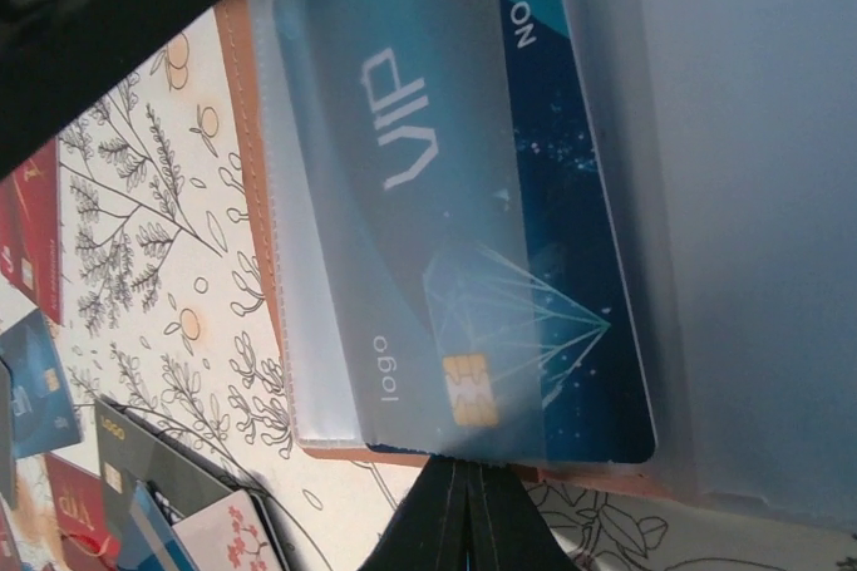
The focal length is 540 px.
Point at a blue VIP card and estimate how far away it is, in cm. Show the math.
Pixel: (42, 405)
Opposite edges: (14, 325), (48, 449)
Span in the image = sqrt((48 - 14)**2 + (449 - 325)**2) = 129 px
Actual span ~ 5.3 cm
Depth = focal length * actual span / span in the image = 540 * 5.3 / 129 = 22.2 cm
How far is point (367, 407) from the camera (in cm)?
9.7
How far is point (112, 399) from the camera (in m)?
0.182
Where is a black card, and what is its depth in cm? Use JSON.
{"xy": [138, 457], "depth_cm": 17.3}
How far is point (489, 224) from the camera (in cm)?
7.8
